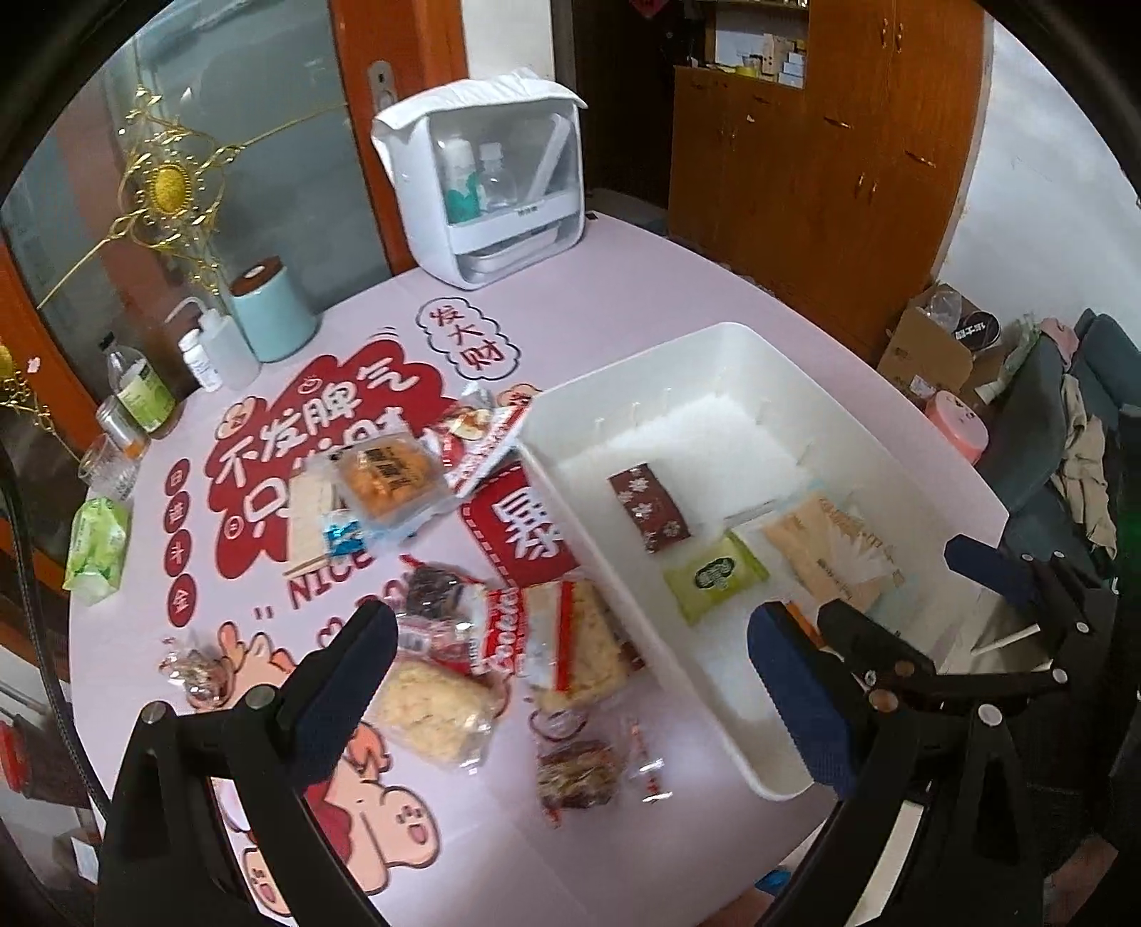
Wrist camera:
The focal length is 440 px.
Question: With fingers that open to 1.9 centimeters, is the dark red packet at (643, 497) too wide for the gripper to close around it? Return a boolean.
Answer: true

Question: How do I get the green packet at (727, 567) to the location of the dark red packet at (643, 497)? Answer in camera directions: left/right, up/down, forward/back. [centimeters] A rough figure will do.
Answer: left: 6 centimeters, up: 5 centimeters, forward: 5 centimeters

